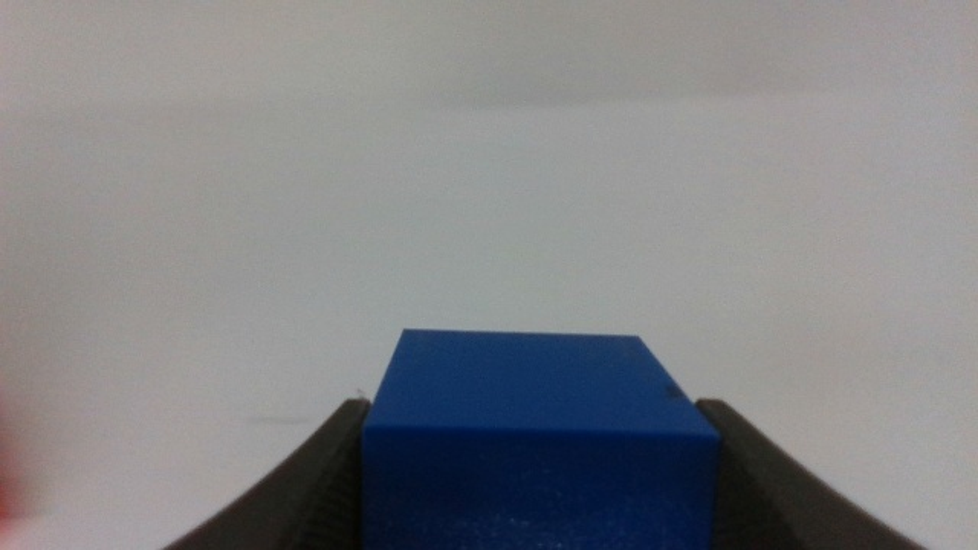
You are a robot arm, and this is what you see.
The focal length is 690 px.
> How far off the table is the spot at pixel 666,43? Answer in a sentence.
It's 0.0 cm up.
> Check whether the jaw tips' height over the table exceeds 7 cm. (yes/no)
yes
